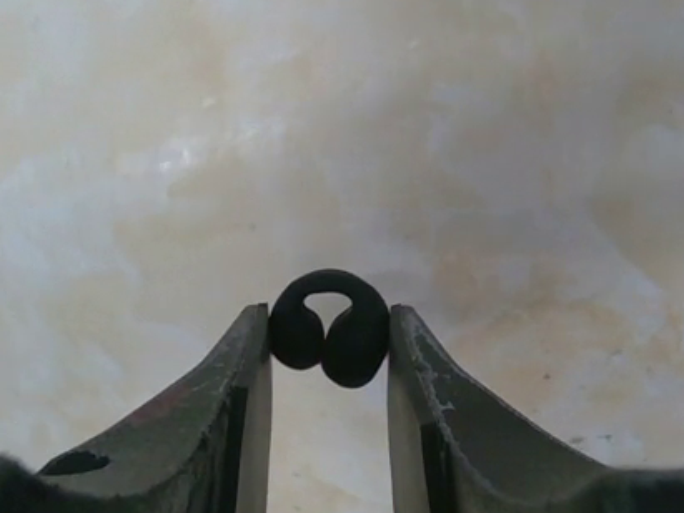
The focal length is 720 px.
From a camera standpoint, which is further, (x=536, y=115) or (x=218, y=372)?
(x=536, y=115)

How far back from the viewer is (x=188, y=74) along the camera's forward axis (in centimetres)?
15.5

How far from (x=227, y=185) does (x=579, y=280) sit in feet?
0.280

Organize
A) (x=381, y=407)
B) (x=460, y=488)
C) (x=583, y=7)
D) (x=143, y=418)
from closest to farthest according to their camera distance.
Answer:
(x=460, y=488), (x=143, y=418), (x=583, y=7), (x=381, y=407)

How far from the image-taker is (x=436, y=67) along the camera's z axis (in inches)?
5.87

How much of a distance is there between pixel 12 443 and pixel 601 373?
16.5cm

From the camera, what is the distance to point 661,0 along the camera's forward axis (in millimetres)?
138

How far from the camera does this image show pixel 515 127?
153 millimetres

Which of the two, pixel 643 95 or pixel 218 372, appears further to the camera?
pixel 643 95

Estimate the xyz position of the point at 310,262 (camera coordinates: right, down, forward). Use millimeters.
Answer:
(-7, 1, 173)

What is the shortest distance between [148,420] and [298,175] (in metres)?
0.085

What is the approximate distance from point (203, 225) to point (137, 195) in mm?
17

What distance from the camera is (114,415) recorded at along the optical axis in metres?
0.202

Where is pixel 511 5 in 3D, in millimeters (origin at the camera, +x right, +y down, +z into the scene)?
(34, -50, 142)

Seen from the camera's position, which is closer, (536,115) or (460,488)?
(460,488)

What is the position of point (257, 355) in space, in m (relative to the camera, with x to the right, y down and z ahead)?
(-0.013, 0.016, 0.116)

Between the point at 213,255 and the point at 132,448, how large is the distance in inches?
3.92

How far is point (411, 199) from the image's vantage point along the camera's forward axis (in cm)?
16.3

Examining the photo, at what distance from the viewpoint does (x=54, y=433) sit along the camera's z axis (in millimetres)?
207

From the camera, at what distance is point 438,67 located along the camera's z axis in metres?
0.149

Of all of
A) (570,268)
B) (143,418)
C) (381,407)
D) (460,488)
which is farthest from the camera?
(381,407)

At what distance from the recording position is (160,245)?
0.576 ft

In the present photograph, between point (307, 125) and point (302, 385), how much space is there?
71 millimetres
